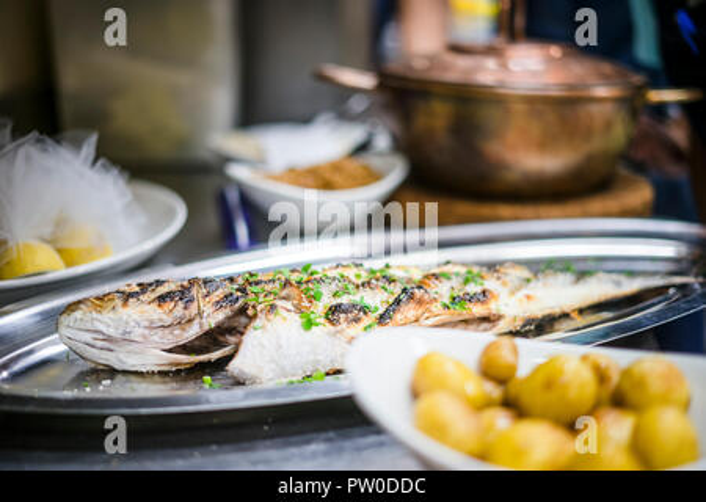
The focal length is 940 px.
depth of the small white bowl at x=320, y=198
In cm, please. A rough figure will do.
90
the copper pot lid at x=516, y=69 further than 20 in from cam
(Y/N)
Y
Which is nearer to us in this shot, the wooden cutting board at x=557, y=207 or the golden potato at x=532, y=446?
golden potato
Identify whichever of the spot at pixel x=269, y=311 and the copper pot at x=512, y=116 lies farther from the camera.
copper pot at x=512, y=116
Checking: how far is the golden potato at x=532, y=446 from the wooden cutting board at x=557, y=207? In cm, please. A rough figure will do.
46
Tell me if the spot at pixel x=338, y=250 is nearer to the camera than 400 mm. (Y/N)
N
